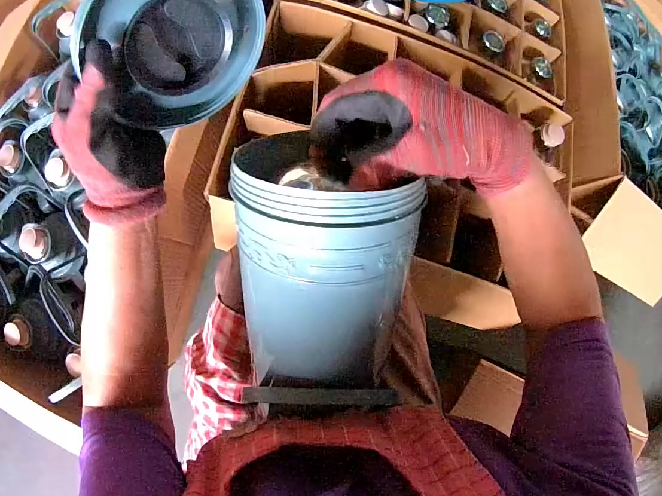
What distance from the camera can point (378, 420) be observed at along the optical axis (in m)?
0.288

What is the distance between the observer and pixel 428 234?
0.556 m

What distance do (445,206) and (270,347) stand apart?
13.96 inches

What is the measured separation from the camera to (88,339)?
24.4 centimetres

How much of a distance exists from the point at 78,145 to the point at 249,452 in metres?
0.230

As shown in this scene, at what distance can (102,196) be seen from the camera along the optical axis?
0.678 feet

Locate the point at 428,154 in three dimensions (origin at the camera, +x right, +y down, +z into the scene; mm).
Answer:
(56, -52, 201)

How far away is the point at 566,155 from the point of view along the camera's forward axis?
22.74 inches

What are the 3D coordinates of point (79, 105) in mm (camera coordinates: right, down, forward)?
(-144, -86, 169)

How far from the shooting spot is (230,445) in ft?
0.822

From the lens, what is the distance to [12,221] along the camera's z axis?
456 mm

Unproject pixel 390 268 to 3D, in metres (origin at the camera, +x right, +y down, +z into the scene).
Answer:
(0.037, 0.012, 0.226)

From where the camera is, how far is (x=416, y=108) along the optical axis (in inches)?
7.83

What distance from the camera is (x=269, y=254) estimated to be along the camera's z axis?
214mm

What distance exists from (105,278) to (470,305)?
59.4 cm
